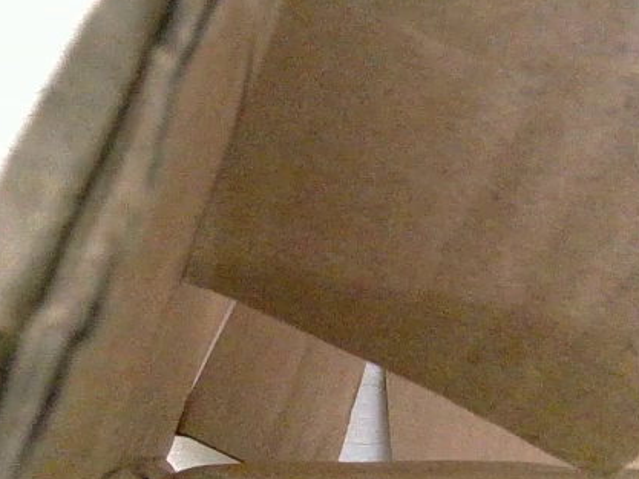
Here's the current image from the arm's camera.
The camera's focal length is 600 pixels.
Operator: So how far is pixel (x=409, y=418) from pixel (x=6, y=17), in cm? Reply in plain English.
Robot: A straight line from pixel (x=409, y=418) to pixel (x=6, y=17) would be 17.9 centimeters long.
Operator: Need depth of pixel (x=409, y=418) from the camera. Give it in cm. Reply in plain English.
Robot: In this image, the depth of pixel (x=409, y=418) is roughly 18.9 centimeters.
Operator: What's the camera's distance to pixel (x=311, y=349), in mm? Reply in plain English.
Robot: From the viewpoint of this photo, pixel (x=311, y=349) is 186 millimeters away.
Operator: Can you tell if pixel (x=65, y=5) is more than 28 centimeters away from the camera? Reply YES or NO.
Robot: NO
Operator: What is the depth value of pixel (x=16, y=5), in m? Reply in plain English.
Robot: From the lens, pixel (x=16, y=5) is about 0.194 meters away.
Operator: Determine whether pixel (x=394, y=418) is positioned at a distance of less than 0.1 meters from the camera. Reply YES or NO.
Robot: NO
